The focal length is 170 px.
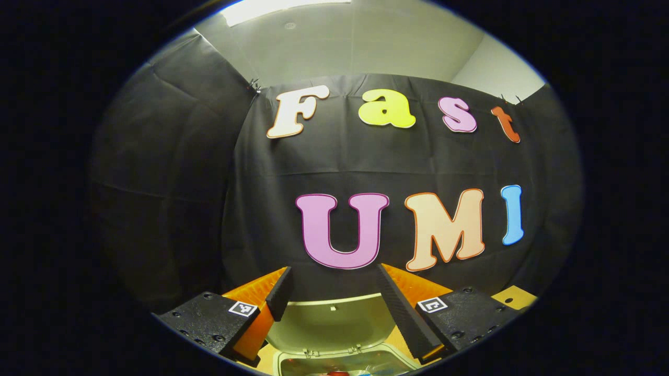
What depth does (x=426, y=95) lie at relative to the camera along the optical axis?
1.947 ft

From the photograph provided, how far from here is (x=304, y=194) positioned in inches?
22.43

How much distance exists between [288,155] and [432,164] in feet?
1.78

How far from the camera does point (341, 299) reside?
1.582 ft

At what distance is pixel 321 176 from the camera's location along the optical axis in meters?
0.57

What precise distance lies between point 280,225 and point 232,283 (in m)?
0.43

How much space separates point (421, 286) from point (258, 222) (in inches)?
24.20

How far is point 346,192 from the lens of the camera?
0.55 metres

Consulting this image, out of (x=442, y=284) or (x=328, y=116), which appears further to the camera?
(x=328, y=116)

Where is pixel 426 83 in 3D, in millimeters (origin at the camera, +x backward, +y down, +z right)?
(-608, -644, 488)

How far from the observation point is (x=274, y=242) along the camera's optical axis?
561 millimetres

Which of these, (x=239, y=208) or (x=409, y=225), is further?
(x=239, y=208)

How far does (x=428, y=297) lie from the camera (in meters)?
0.07

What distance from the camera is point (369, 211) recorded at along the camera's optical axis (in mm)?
516

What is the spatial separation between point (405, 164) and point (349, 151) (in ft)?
0.68

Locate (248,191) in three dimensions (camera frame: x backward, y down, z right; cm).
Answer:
(-61.4, 0.3, -34.9)
